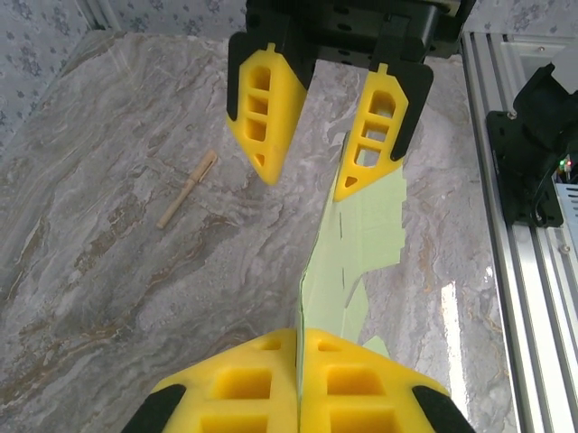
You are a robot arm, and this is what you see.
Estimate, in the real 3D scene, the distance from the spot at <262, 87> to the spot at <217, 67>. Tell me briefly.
Estimated: 51.3 cm.
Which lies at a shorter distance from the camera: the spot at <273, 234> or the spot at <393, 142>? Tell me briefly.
I'd say the spot at <393, 142>.
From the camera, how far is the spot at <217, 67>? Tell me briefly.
Roughly 62.7 cm from the viewpoint.
